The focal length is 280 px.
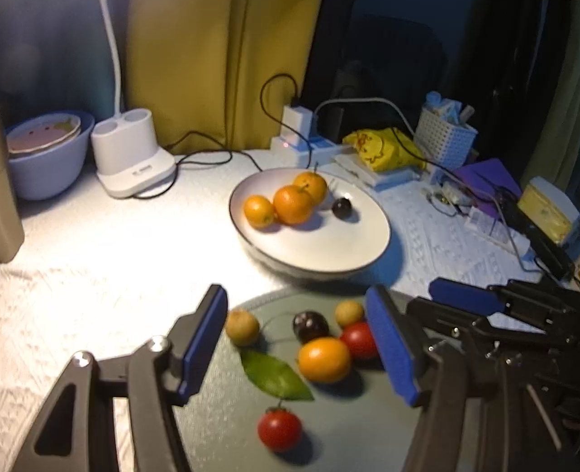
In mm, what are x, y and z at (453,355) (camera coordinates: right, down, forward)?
(50, 37, 69)

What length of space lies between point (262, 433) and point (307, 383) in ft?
0.188

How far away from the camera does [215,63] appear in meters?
0.306

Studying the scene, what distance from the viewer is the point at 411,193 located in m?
0.425

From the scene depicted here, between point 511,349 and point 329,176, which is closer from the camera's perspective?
point 511,349

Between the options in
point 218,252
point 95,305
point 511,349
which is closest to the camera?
point 511,349

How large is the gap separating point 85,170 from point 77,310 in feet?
0.802

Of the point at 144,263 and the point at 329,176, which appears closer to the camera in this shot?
the point at 144,263

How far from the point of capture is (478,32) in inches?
22.65

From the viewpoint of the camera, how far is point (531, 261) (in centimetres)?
33.4

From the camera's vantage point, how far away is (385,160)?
397 mm

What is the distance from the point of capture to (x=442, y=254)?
32.0 centimetres

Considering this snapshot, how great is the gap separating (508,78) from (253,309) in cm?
112.1

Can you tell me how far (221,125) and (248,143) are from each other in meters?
0.060

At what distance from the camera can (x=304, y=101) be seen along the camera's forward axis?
47.2 centimetres

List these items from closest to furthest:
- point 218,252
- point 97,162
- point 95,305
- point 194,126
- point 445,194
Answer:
point 95,305 → point 218,252 → point 97,162 → point 194,126 → point 445,194

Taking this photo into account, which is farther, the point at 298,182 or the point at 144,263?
the point at 298,182

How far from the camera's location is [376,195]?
402mm

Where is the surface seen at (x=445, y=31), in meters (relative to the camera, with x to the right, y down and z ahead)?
(0.428, -0.557, 0.514)

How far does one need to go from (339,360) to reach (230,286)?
118 mm

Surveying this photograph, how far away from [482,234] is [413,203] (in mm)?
128

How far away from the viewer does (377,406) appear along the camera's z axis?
171 mm

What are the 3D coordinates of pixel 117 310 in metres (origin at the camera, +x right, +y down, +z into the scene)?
(-0.143, 0.064, 0.192)
